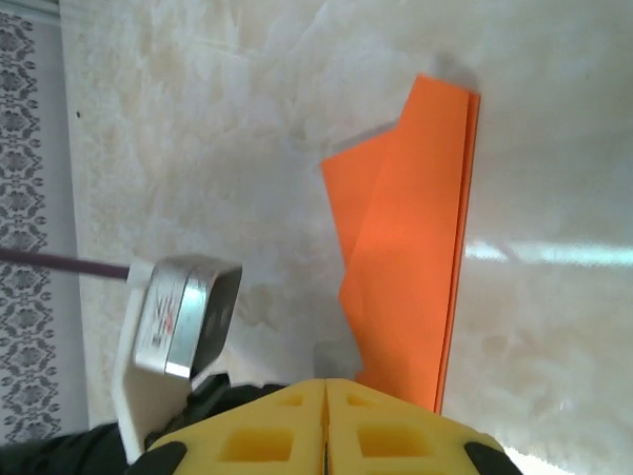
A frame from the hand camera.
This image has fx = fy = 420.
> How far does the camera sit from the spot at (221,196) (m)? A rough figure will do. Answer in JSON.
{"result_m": 0.28}
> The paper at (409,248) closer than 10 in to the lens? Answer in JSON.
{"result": true}
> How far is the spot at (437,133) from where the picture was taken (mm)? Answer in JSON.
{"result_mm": 153}
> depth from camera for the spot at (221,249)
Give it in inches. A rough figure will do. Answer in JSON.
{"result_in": 11}
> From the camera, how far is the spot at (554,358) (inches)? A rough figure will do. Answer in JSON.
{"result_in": 5}
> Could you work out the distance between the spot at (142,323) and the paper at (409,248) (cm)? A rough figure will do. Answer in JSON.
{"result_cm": 10}
